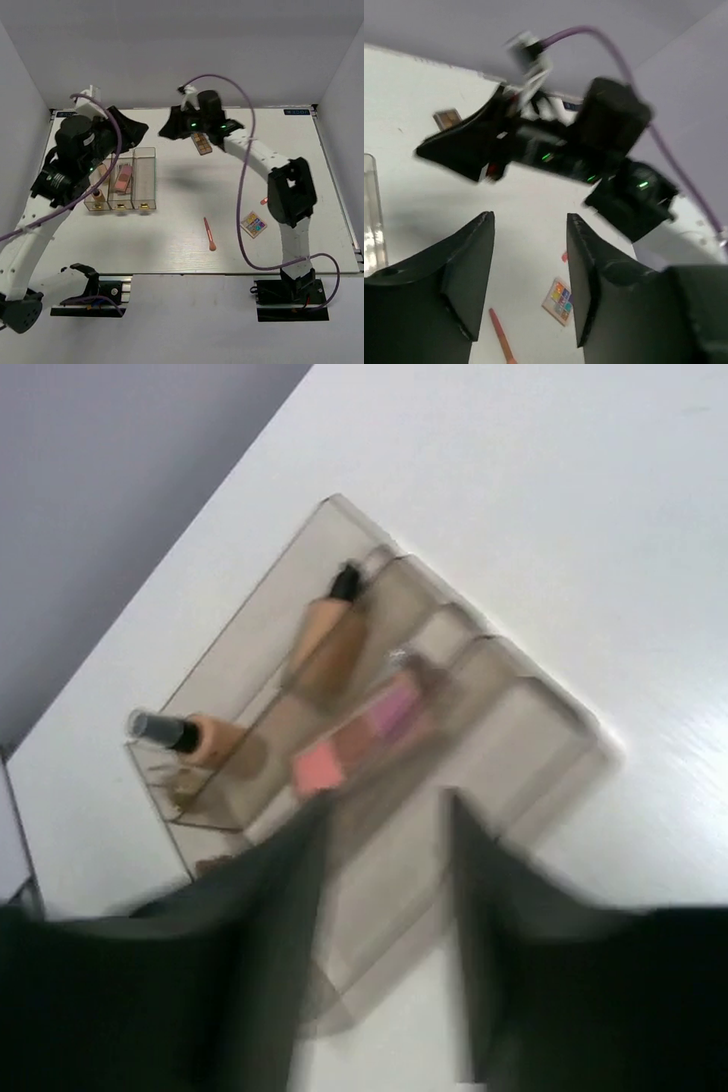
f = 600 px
### What lateral correction lines the TCP up with the pink compact near (319, 768)?
[A] right: 6 cm
[B] left: 6 cm
[B] left: 6 cm

### Is the mauve palette near (393, 710) less than 20 cm away from the gripper tips or not?
[A] Yes
[B] No
[B] No

### How much more must the gripper move forward for its fingers to be level with the pink compact near (319, 768)?
[A] 16 cm
[B] 9 cm
[A] 16 cm

